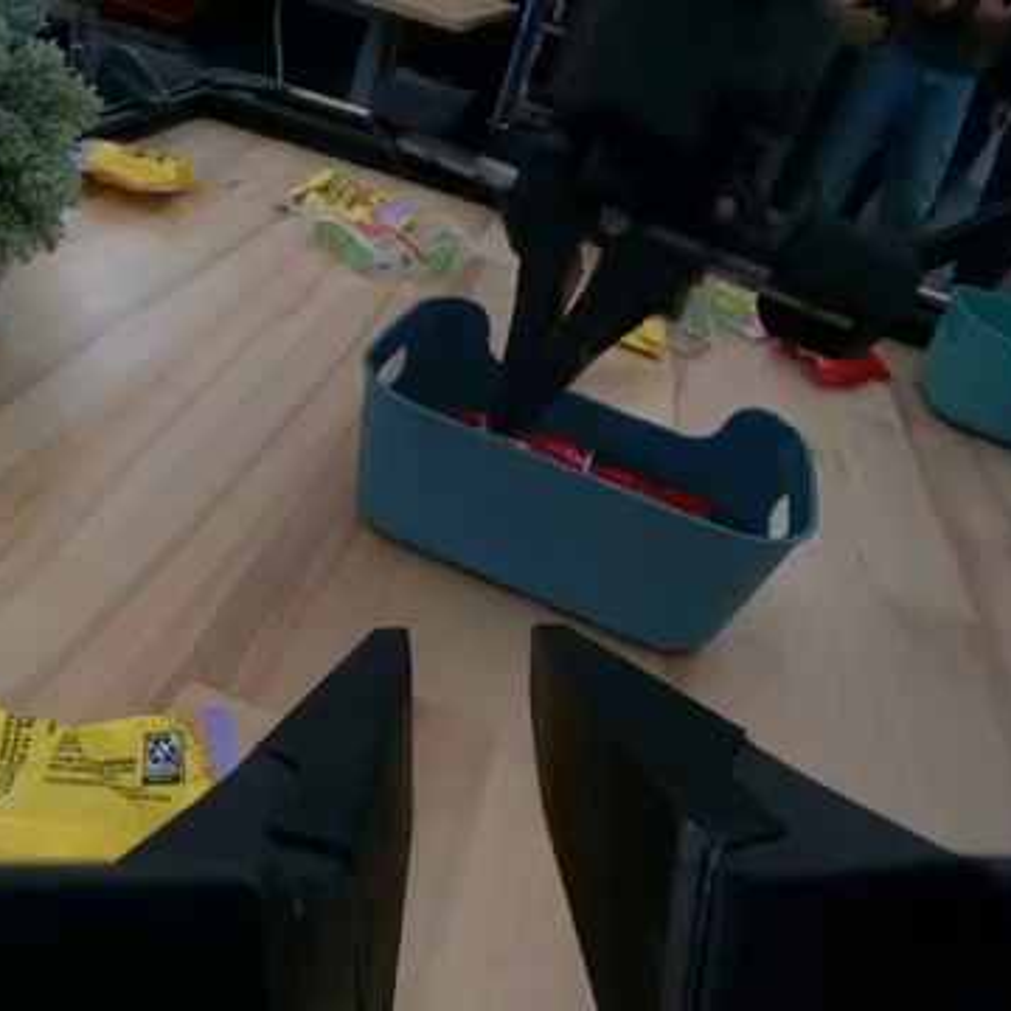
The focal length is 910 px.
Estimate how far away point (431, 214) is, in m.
0.622
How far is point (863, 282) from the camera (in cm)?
26.7
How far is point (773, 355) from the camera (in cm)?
56.8
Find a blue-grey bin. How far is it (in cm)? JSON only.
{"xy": [638, 565], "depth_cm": 28.7}
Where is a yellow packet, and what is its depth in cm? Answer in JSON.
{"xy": [26, 787], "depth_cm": 20.4}
